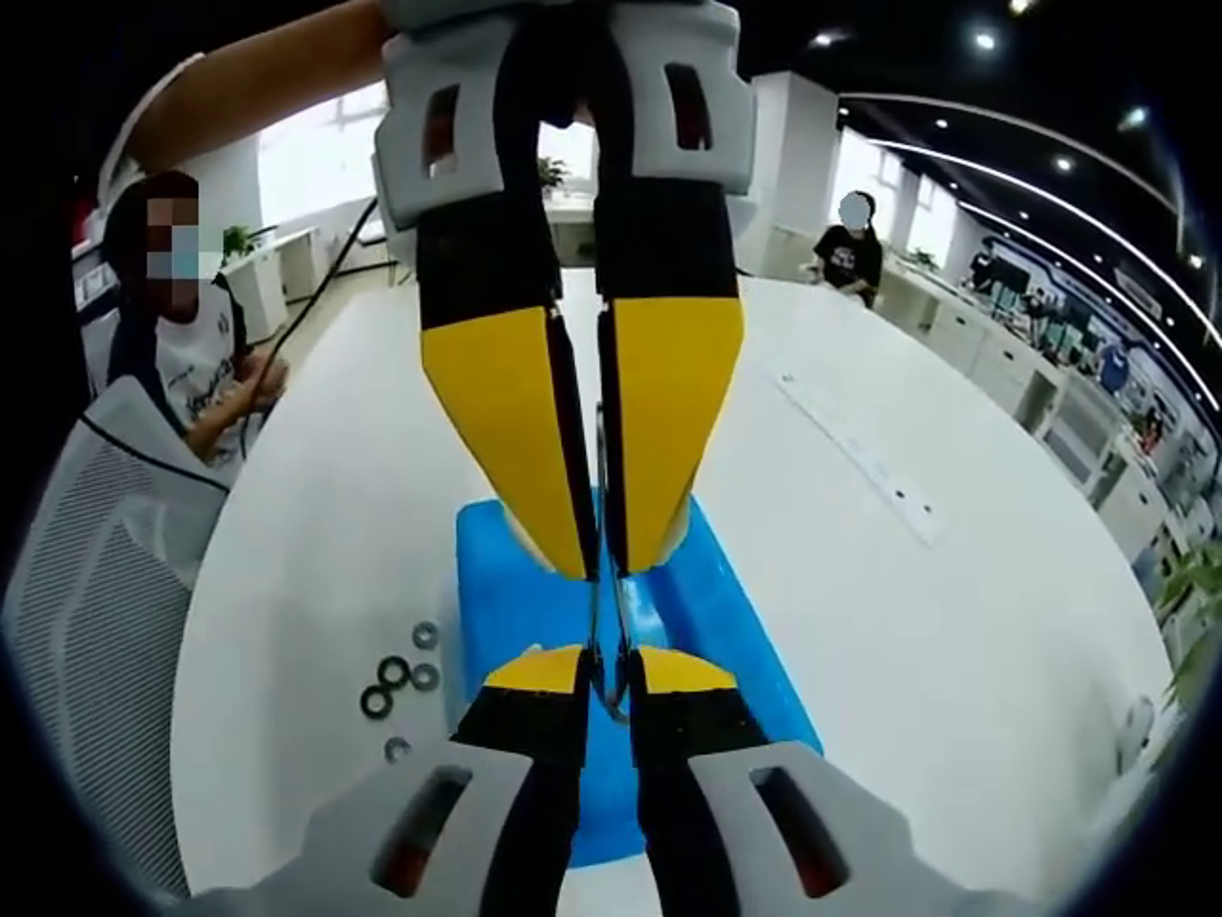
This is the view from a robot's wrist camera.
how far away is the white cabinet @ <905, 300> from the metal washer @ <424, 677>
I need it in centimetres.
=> 321.6 cm.
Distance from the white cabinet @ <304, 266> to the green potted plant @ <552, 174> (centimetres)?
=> 257.8 cm.
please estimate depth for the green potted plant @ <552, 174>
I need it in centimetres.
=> 250.0 cm.
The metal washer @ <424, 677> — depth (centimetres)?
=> 16.9 cm.
